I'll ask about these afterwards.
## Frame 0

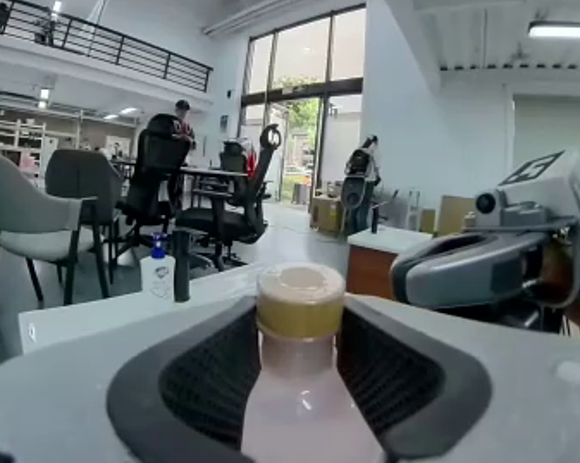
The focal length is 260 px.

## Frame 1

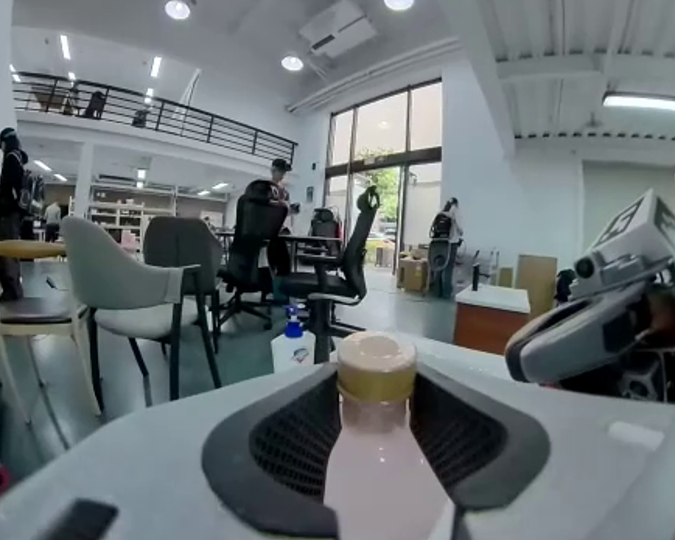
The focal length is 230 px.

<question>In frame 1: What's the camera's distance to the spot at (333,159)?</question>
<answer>20.5ft</answer>
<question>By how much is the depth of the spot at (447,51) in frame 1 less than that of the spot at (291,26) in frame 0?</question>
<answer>5.9ft</answer>
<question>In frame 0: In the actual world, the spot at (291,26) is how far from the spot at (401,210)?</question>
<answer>16.6ft</answer>
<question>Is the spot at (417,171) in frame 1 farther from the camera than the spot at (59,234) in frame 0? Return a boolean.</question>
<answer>True</answer>
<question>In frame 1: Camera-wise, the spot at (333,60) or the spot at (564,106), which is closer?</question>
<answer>The spot at (564,106)</answer>
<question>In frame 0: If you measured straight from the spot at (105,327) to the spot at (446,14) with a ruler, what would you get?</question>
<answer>11.1ft</answer>
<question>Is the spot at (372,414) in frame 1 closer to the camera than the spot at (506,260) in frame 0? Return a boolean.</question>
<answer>True</answer>
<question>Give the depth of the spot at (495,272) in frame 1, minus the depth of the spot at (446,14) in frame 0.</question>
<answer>4.5ft</answer>
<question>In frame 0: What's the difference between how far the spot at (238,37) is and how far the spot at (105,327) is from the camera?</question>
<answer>17.3ft</answer>
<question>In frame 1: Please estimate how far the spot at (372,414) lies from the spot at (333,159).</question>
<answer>22.7ft</answer>
